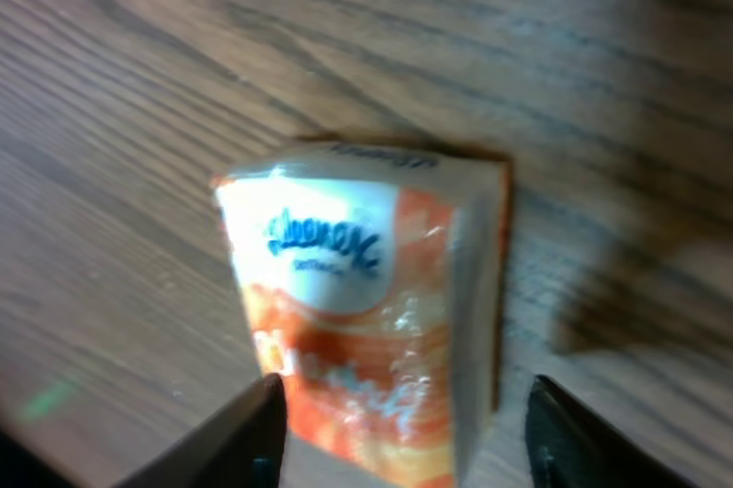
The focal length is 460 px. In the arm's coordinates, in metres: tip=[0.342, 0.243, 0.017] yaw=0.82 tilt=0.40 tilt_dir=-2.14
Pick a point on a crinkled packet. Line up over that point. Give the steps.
Crinkled packet: at (366, 225)
Where the gripper would land: (403, 400)
Gap right in the image ~ -0.006 m
Gap up in the image ~ 0.041 m
Image right, in the arm's axes = (cos(yaw), sin(yaw)) = (cos(0.82), sin(0.82)) = (0.682, 0.731)
Image up, in the arm's axes = (-sin(yaw), cos(yaw)) = (-0.731, 0.682)
Move = gap right * image right + gap up * image up = -0.006 * (0.682, 0.731) + 0.041 * (-0.731, 0.682) = (-0.034, 0.024) m
Target = tip + move = (0.342, 0.243) + (-0.034, 0.024) = (0.308, 0.267) m
Distance to move = sqrt((-0.034)**2 + 0.024**2) = 0.042 m
Lined up already (within 0.02 m)? 0.042 >= 0.02, so no
